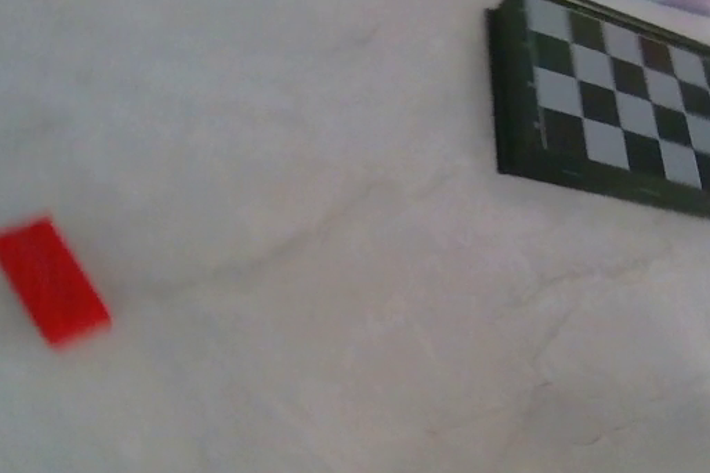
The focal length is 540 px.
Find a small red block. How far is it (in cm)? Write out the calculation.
Position in the image: (61, 300)
Opposite edges: (16, 229), (82, 333)
Size in pixels = √((82 − 16)² + (333 − 229)²) = 123 px
True size ≈ 6.2 cm
Distance = focal length × true size ÷ size in pixels = 540 × 6.2 ÷ 123 = 27.2 cm
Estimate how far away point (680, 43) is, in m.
0.53
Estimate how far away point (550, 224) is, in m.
0.44
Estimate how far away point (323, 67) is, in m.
0.41
